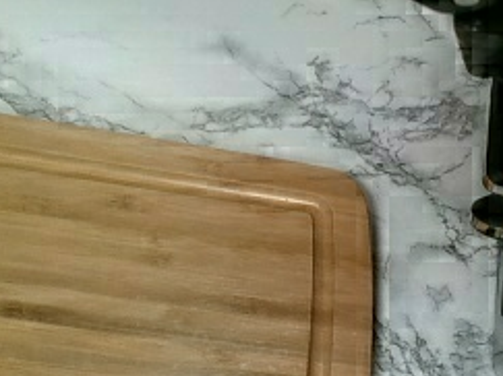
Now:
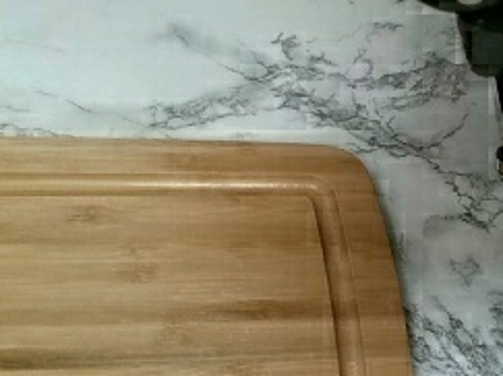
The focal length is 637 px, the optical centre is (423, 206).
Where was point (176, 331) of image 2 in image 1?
[179, 313]
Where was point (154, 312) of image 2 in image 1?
[164, 294]
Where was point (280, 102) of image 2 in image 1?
[305, 120]
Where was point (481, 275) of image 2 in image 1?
[451, 303]
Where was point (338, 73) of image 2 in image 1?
[360, 100]
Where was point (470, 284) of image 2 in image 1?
[441, 309]
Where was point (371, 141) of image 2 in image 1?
[378, 166]
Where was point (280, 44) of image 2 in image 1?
[314, 66]
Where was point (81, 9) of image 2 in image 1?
[149, 12]
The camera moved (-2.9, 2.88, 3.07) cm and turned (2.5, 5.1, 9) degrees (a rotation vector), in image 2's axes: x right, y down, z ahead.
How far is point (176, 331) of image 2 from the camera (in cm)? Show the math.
In image 1: (179, 313)
Lens distortion: small
With the camera's turn undone = (179, 313) rotated by (-2.5, -5.1, -9) degrees = (132, 390)
Shift in y = 390 − 331 = 59 px
Pixels from centre = 390 − 206 = 184 px
Depth = (focal length × move down − pixels from centre × move ahead) ÷ shift = (637 × 2.88 − 184 × 3.07) ÷ 59 = (1834.56 − 564.88) ÷ 59 = 1269.68 ÷ 59 = 21.5 cm
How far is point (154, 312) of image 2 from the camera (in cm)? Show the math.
In image 1: (164, 294)
Lens distortion: small
With the camera's turn undone = (164, 294) rotated by (-2.5, -5.1, -9) degrees = (113, 373)
Shift in y = 373 − 312 = 61 px
Pixels from centre = 373 − 206 = 167 px
Depth = (focal length × move down − pixels from centre × move ahead) ÷ shift = (637 × 2.88 − 167 × 3.07) ÷ 61 = (1834.56 − 512.69) ÷ 61 = 1321.87 ÷ 61 = 21.7 cm
